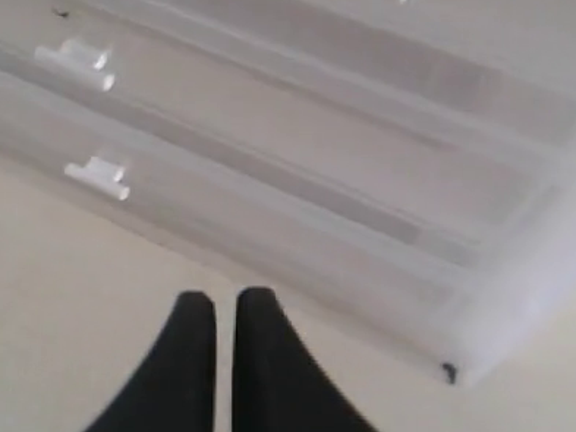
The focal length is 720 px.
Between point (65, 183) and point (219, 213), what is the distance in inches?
3.45

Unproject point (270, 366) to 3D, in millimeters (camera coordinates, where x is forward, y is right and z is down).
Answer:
(92, -2, 19)

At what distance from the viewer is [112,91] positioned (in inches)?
10.38

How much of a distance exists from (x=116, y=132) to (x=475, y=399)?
182 mm

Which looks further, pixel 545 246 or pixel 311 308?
pixel 311 308

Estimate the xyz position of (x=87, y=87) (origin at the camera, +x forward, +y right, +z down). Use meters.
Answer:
(0.265, -0.076, -0.048)

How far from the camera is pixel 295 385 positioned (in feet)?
0.289

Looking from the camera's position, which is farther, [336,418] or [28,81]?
[28,81]

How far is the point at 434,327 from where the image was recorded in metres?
0.317

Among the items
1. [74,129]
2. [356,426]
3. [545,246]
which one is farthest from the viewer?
[74,129]

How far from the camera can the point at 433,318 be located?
311mm

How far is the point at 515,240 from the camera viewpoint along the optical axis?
9.91 inches

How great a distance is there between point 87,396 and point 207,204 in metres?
0.091

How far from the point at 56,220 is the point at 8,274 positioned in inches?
1.29

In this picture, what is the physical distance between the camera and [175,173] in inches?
11.47

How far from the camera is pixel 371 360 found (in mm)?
318

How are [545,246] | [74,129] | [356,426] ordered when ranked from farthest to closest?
[74,129] → [545,246] → [356,426]

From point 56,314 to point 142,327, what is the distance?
0.124 ft

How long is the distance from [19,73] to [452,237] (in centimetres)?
17.7

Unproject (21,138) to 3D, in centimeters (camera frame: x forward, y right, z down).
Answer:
(32.3, -12.3, -3.5)

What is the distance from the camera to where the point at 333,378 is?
31.1cm

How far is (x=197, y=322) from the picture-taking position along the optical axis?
10.4 cm

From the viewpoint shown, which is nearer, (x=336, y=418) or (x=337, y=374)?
(x=336, y=418)
